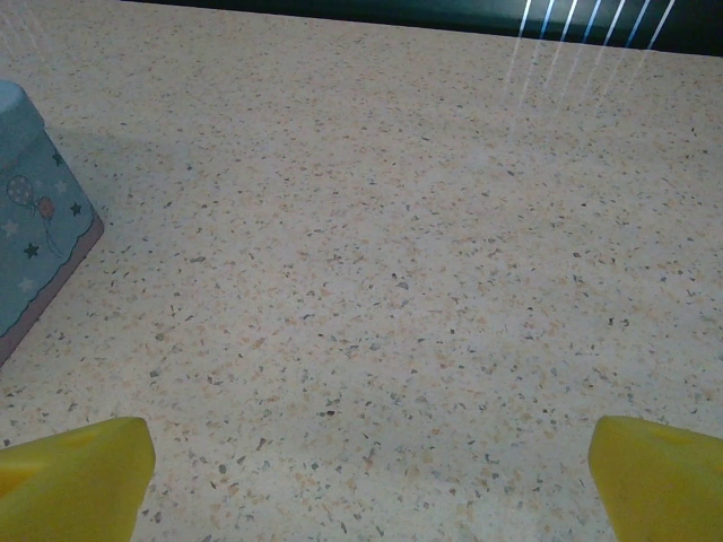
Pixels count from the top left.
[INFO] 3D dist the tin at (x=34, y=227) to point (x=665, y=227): 30.6 centimetres.
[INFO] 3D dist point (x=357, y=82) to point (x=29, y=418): 27.9 centimetres.
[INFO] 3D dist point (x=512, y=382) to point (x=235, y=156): 20.2 centimetres.
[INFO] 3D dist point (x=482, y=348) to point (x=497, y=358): 0.7 centimetres.
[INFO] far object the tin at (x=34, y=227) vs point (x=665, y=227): Point (x=665, y=227).
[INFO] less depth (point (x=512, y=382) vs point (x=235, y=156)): Point (x=512, y=382).
